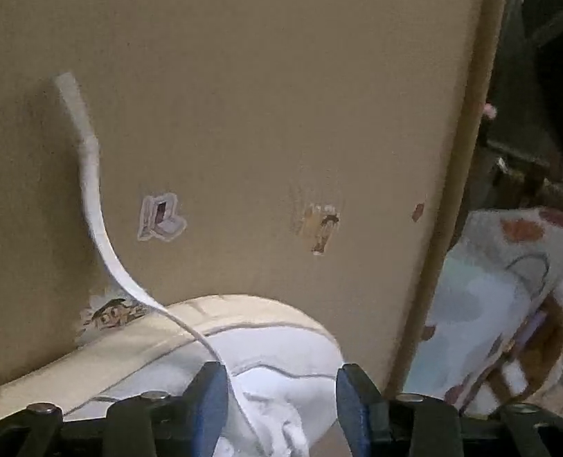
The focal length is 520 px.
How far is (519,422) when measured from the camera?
8.5cm

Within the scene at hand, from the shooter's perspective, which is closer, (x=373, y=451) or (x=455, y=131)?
(x=373, y=451)

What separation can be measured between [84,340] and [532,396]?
1324 mm

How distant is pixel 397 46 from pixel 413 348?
0.266 meters

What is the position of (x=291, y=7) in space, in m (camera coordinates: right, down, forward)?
(0.004, -0.086, 0.190)

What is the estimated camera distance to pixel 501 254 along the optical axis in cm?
110.9

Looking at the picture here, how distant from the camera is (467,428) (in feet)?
0.290

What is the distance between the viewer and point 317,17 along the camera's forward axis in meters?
0.201

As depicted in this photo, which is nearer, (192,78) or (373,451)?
(373,451)

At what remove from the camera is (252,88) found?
0.194 m

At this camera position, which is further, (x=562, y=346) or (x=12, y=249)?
(x=562, y=346)

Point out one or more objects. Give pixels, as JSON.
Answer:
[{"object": "shoe", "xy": [265, 369]}]

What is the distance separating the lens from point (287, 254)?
0.255 m

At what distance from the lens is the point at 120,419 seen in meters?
0.090

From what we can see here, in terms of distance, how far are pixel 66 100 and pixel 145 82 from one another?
0.095ft

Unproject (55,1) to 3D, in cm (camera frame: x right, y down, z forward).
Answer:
(-6.3, -6.4, 12.5)

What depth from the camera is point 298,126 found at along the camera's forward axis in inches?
8.74

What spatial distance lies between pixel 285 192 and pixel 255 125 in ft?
0.136
